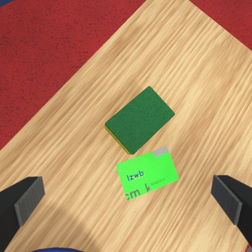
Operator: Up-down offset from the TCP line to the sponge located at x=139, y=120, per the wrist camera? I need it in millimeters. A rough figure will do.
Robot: Move 6mm up.
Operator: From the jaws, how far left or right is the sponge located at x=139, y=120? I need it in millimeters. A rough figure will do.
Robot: Best guess: 17mm to the right.
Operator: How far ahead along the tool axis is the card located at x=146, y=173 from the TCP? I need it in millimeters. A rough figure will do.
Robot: I'd say 129mm.
